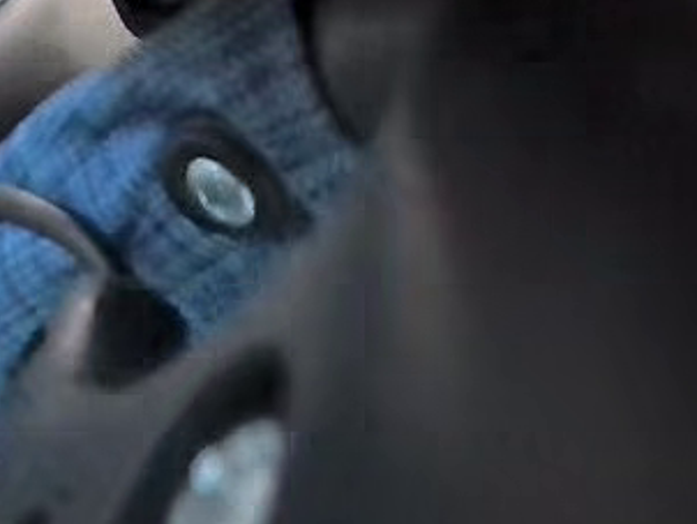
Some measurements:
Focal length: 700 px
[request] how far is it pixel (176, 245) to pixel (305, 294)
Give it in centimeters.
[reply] Around 3.4 centimeters.
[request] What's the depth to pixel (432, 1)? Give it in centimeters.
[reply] Looks like 6.9 centimeters.
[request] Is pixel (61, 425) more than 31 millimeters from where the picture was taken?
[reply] yes
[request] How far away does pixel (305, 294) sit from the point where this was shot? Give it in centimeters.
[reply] Depth: 5.7 centimeters.
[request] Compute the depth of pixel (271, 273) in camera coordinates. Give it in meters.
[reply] Its depth is about 0.077 meters.
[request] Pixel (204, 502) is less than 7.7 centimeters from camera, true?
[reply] yes
